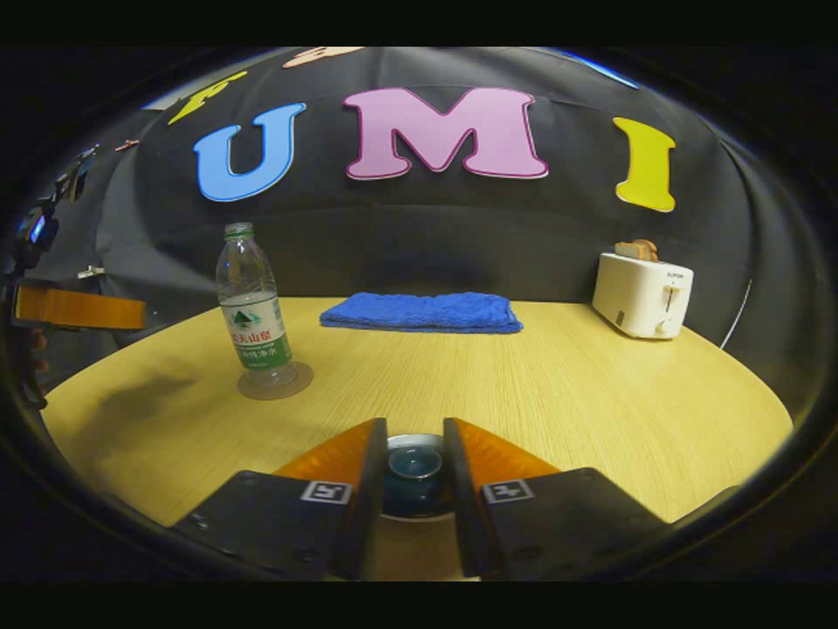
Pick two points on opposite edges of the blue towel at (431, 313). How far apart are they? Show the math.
Actual size ≈ 37.3 cm
Edge pixels: (323, 313), (512, 313)
Apparent size = 512 − 323 = 189 px
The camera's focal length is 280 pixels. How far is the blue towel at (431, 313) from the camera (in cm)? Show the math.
Distance from the camera = focal length × actual size / apparent size = 280 × 37.3 / 189 = 55.3 cm
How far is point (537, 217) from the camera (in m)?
0.51
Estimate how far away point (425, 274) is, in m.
0.61
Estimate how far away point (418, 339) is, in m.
0.47
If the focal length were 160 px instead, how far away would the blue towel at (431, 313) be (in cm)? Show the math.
Distance from the camera = focal length × actual size / apparent size = 160 × 37.3 / 189 = 31.6 cm
